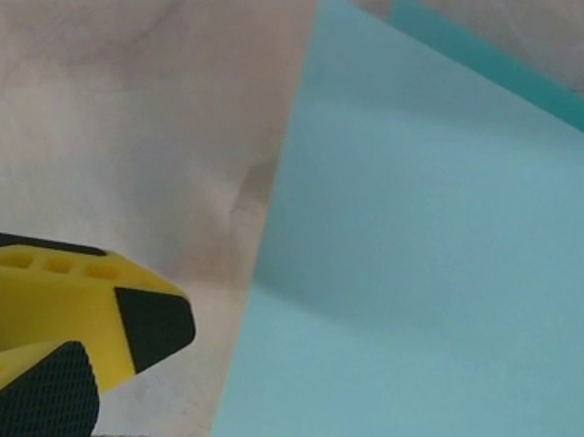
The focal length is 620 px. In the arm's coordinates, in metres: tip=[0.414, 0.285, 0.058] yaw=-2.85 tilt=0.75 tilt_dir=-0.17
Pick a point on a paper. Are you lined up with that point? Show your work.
Paper: at (490, 297)
Where the gripper would land if lowered straight down: (500, 304)
Gap right in the picture ~ -0.003 m
Gap up in the picture ~ 0.001 m
Picture right, in the arm's axes = (cos(yaw), sin(yaw)) = (cos(-2.85), sin(-2.85)) = (-0.958, -0.287)
Picture up, in the arm's axes = (-sin(yaw), cos(yaw)) = (0.287, -0.958)
Move = gap right * picture right + gap up * picture up = -0.003 * (-0.958, -0.287) + 0.001 * (0.287, -0.958) = (0.003, 0.000) m
Target = tip + move = (0.414, 0.285) + (0.003, 0.000) = (0.417, 0.285) m
Distance to move = sqrt(0.003**2 + 0.000**2) = 0.003 m
Lined up (within 0.02 m)? 0.003 < 0.02, so yes
